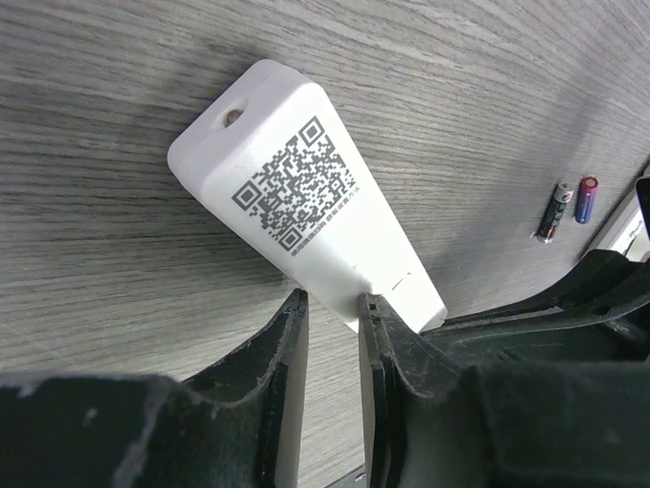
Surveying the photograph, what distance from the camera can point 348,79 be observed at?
4.78 inches

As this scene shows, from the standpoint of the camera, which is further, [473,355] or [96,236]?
[473,355]

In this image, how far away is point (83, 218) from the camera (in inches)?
3.83

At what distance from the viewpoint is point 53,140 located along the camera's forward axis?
0.086 metres

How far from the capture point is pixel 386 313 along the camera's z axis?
117 millimetres

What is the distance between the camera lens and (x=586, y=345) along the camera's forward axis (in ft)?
0.606

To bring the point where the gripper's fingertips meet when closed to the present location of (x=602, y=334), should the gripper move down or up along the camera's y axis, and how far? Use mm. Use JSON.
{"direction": "down", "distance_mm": 21}

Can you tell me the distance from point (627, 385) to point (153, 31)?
94mm

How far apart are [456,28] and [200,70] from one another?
0.086 m

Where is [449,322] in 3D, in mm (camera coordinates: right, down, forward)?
(61, 38, 210)

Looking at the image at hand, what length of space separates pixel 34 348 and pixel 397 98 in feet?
0.394

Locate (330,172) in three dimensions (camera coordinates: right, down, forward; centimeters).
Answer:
(0.2, -1.7, 10.6)

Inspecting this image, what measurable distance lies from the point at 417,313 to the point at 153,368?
0.101 metres

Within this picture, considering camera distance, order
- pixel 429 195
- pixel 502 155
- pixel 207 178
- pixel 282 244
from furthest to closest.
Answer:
pixel 502 155
pixel 429 195
pixel 282 244
pixel 207 178

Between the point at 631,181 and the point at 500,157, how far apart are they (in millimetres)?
257

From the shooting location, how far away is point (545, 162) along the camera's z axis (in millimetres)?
235

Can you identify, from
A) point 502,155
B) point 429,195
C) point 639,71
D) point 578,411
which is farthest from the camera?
point 639,71

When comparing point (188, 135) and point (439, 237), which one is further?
point (439, 237)

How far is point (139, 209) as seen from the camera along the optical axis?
10.4 centimetres

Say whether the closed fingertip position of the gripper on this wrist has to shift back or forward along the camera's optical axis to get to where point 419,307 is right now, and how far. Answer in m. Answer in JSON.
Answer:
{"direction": "forward", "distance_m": 0.029}

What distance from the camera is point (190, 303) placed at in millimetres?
130

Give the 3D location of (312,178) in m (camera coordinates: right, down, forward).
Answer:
(-0.003, -0.015, 0.104)

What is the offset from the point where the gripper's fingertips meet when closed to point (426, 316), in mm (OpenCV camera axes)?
(39, 12, 37)

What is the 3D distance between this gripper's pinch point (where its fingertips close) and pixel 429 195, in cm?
6.2

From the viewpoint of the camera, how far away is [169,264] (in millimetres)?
118

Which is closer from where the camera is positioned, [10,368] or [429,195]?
[10,368]

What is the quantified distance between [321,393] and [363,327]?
113 millimetres
